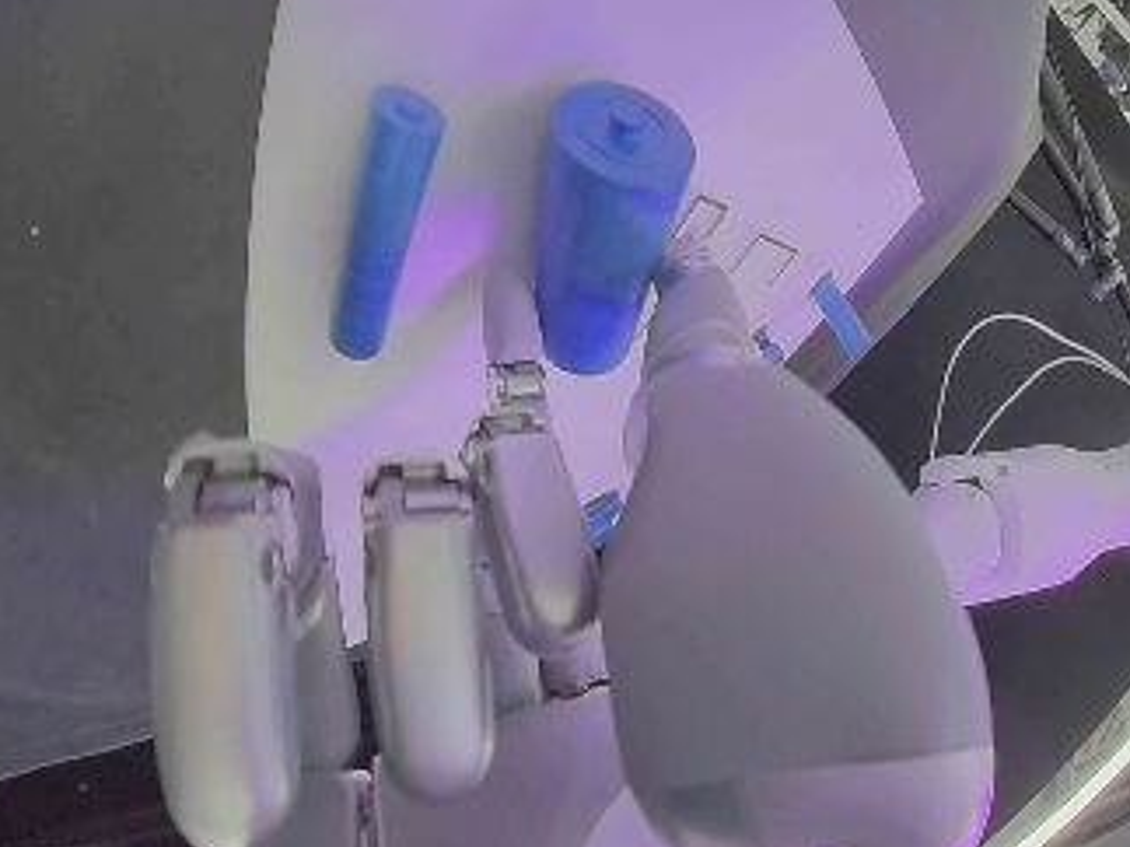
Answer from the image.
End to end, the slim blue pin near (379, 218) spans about 4.9cm.
